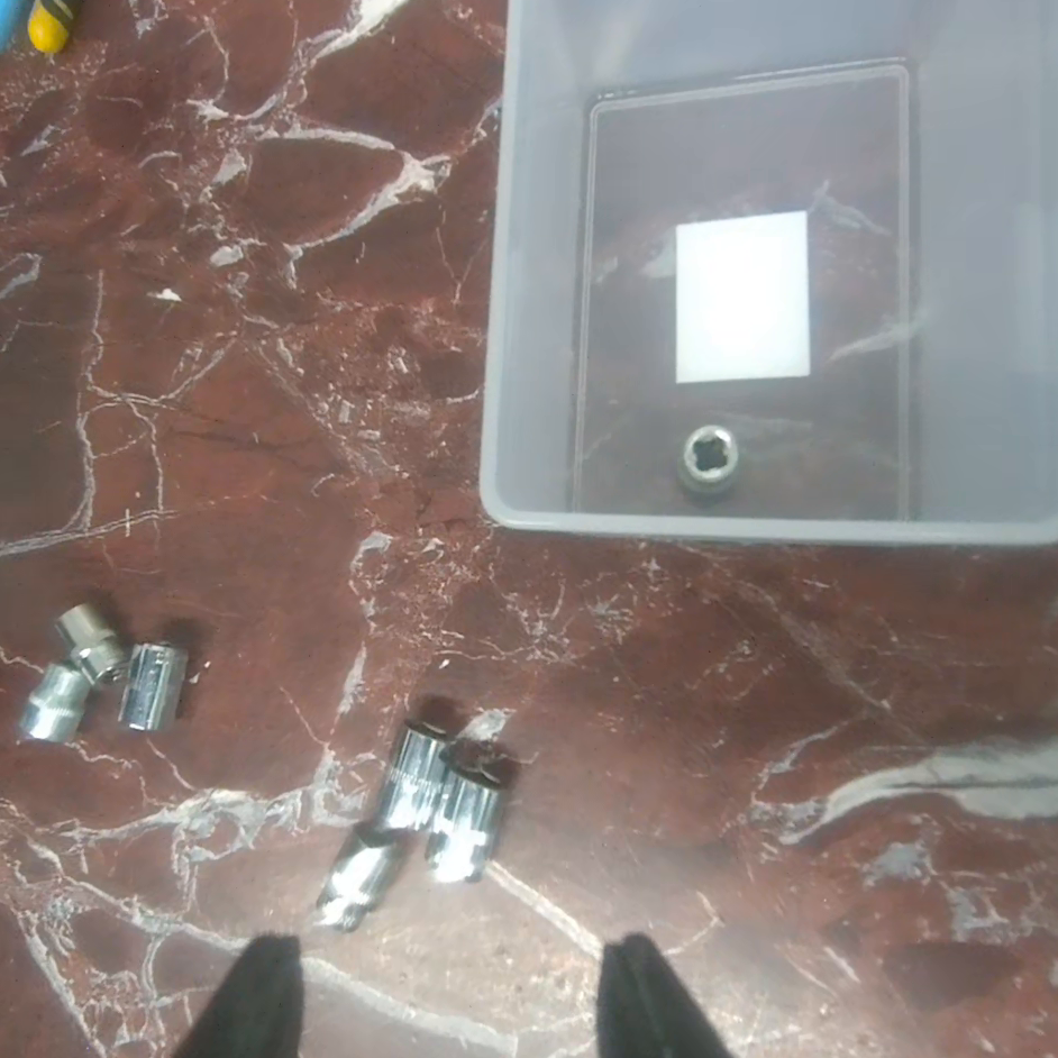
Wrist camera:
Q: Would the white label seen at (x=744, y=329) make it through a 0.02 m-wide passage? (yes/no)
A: No.
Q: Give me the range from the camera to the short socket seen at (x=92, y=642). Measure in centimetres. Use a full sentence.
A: The camera sees the short socket seen at (x=92, y=642) at a depth of 25.7 cm.
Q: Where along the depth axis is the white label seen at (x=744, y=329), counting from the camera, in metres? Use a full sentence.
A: The white label seen at (x=744, y=329) appears at a camera distance of 0.218 m.
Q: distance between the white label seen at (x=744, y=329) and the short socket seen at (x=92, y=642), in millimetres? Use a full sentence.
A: The distance from the white label seen at (x=744, y=329) to the short socket seen at (x=92, y=642) is 227 mm.
